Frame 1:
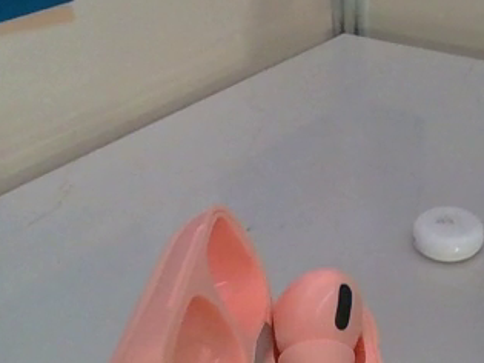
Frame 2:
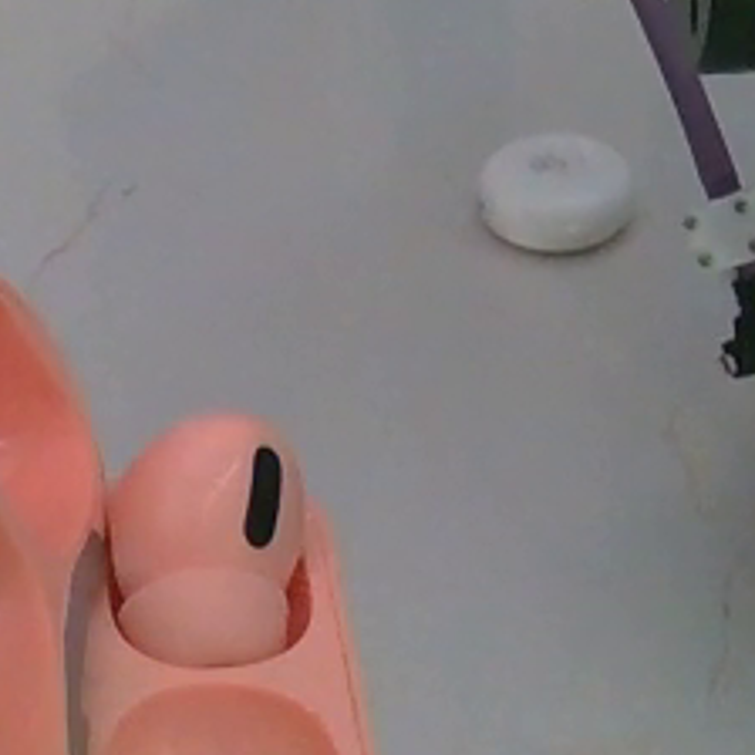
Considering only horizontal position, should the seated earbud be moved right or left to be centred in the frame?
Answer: right
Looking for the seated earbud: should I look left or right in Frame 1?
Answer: right
